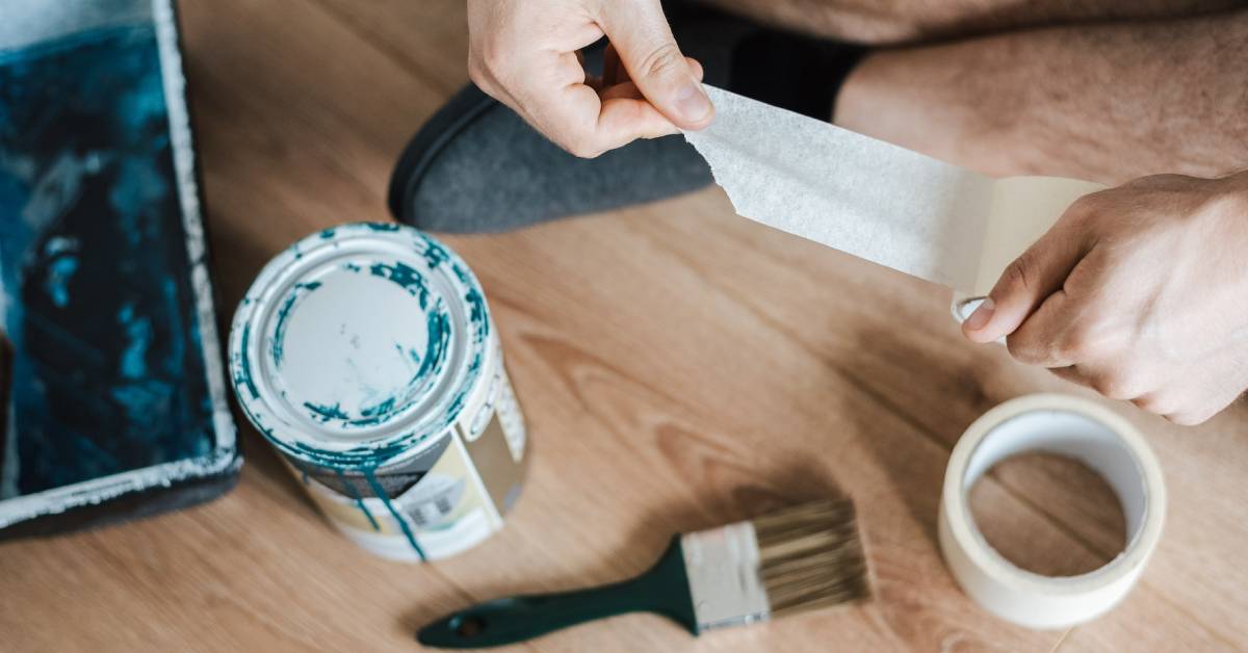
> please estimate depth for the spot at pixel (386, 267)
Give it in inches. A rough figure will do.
25 in
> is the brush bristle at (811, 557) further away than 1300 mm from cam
No
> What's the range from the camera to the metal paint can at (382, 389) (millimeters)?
613 mm
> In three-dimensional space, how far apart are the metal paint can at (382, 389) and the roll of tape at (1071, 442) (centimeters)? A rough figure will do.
32 cm
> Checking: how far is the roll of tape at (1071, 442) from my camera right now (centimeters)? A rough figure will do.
71 cm
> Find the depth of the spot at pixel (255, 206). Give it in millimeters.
812 mm
